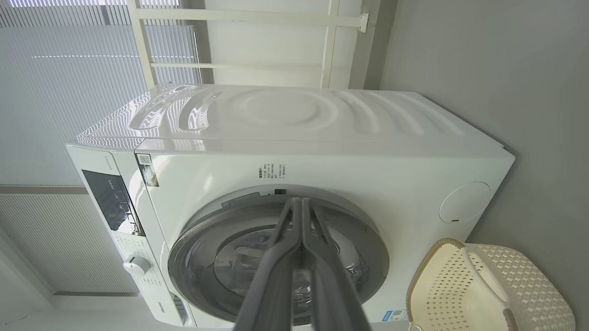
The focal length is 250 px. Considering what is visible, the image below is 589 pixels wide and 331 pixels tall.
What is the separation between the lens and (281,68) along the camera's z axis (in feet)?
3.581

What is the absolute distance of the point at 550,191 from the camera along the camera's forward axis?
15.26 inches

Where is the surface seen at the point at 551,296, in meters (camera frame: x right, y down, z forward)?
(0.384, 0.196, 0.345)

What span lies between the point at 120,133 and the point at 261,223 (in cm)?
29.5

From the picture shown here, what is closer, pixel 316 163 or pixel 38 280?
pixel 316 163

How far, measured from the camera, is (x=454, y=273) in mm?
528

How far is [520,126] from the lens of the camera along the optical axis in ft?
1.446

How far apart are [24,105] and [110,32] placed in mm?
622

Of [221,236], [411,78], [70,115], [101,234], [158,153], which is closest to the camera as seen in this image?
[158,153]

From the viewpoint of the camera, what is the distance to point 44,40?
999mm

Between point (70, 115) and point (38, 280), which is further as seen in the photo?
point (38, 280)

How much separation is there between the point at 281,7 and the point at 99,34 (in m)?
0.790

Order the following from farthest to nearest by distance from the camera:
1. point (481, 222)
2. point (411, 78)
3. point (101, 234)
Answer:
point (101, 234) → point (411, 78) → point (481, 222)

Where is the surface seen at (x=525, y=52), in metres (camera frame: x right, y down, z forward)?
(0.418, -0.205, 0.425)

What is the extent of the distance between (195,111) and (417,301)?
0.660 meters

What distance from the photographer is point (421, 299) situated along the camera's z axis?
56.5 centimetres

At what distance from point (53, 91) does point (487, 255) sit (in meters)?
1.701

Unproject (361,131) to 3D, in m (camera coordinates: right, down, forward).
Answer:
(0.130, -0.067, 0.479)

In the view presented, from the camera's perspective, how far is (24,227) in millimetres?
1535

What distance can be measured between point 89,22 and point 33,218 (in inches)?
53.58

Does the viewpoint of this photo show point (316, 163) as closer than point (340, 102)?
Yes

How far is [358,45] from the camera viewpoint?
1064 millimetres

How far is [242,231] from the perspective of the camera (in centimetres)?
45.1
